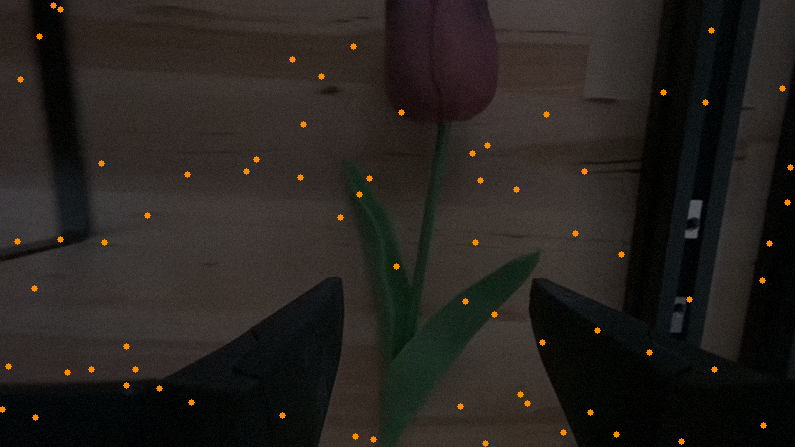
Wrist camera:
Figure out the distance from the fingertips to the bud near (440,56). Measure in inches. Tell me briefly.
Distance from the fingertips to the bud near (440,56): 2.6 in.
